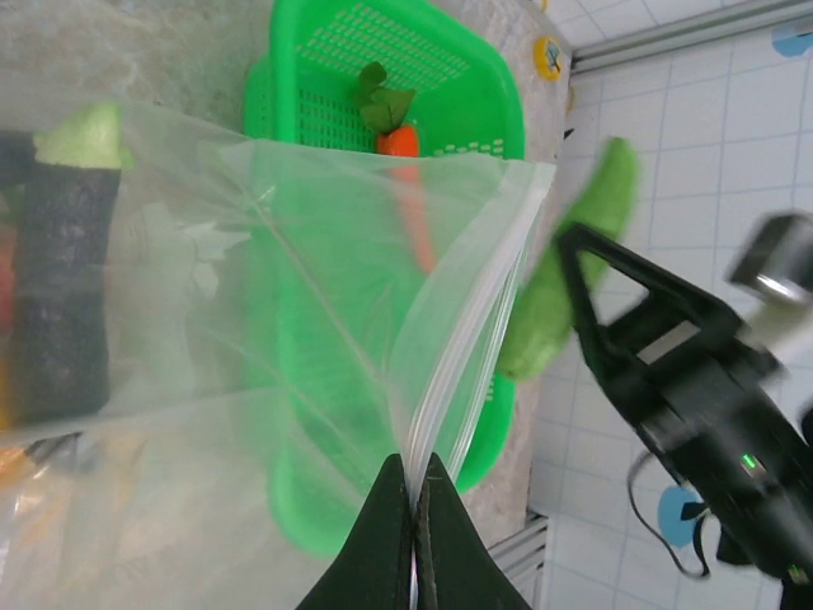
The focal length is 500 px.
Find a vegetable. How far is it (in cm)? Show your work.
Location: (57, 346)
Edges: (53, 418), (79, 113)
Size in pixels = √((79 − 53)² + (418 − 113)²) = 306 px
Real size ≈ 17.3 cm
Depth = focal length × real size / size in pixels = 500 × 17.3 / 306 = 28.3 cm
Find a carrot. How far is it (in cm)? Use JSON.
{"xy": [399, 142], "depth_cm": 42.1}
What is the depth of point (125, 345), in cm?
30.4
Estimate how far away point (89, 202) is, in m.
0.28
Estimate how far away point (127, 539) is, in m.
0.32
